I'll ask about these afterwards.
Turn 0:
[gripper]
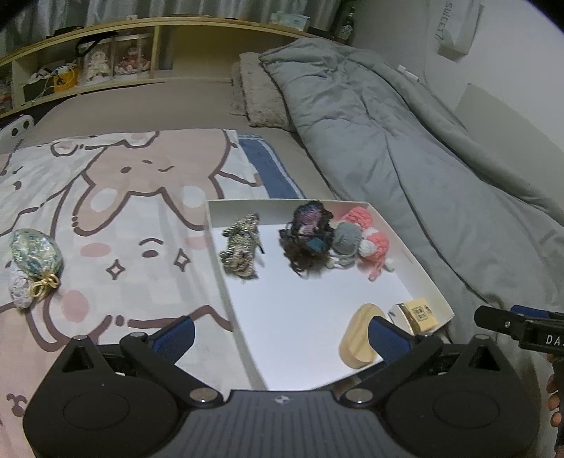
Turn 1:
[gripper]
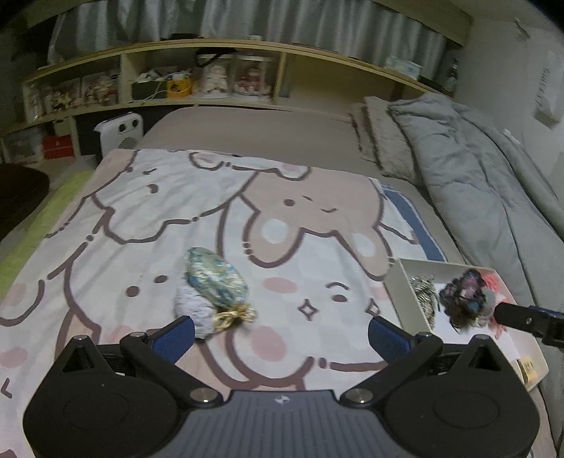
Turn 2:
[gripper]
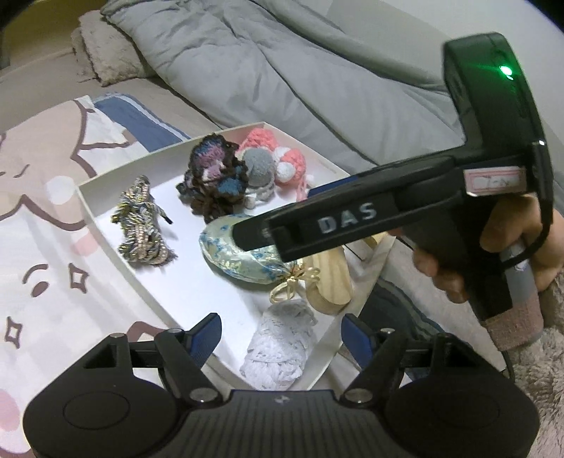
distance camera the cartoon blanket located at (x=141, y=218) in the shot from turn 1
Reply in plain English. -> It's 408 mm away.
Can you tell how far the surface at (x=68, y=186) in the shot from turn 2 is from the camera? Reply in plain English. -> Maybe 242 mm.
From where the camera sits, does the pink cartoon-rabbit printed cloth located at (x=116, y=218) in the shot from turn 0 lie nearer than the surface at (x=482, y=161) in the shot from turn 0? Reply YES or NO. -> YES
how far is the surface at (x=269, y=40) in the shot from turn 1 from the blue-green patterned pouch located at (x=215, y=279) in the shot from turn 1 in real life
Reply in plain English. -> Looks like 1302 mm.
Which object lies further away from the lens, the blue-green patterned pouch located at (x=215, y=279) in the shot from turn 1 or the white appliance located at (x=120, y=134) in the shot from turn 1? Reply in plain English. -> The white appliance is the more distant one.
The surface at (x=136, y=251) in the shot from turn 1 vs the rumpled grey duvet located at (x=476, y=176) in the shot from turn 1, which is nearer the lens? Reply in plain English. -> The surface at (x=136, y=251) in the shot from turn 1 is closer to the camera.
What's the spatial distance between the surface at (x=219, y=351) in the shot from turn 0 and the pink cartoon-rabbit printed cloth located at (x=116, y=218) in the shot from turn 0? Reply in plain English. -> About 267 mm apart.
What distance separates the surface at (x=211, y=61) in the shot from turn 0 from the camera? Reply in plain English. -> 1011 mm from the camera.
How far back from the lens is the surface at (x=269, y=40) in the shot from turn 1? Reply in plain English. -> About 979 mm.
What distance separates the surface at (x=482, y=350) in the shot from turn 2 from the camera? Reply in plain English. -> Maybe 298 mm.
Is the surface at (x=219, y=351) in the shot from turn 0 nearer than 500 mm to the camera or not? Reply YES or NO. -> YES
